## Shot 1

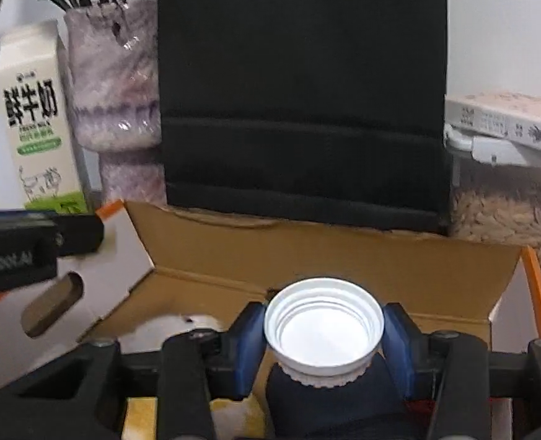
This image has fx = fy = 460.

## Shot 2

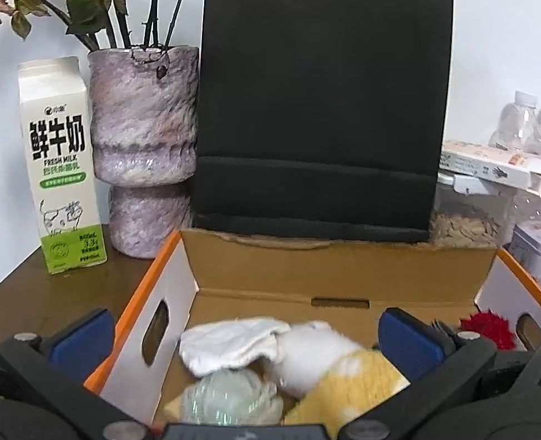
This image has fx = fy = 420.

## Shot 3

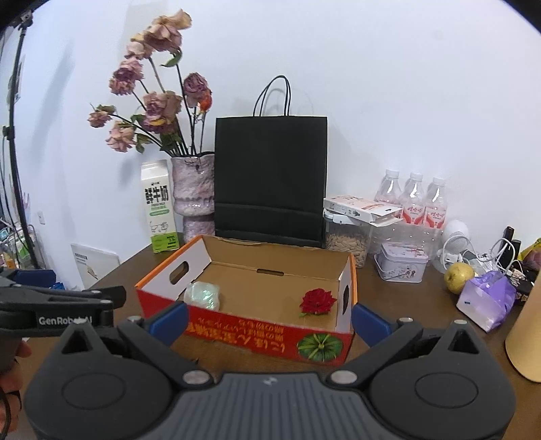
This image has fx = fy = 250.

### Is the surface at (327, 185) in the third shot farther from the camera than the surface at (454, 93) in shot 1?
yes

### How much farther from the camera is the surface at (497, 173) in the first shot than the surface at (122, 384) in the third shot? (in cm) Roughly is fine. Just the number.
29

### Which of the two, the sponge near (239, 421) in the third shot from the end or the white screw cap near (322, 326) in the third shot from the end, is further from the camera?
sponge

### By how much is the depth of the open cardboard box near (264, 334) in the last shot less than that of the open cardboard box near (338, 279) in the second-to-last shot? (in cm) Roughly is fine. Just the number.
9

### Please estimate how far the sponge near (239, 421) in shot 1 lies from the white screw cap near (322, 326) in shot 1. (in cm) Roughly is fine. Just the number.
9

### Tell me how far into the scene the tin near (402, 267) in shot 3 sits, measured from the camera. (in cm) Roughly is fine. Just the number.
49

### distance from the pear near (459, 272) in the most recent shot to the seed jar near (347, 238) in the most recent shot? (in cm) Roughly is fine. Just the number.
27

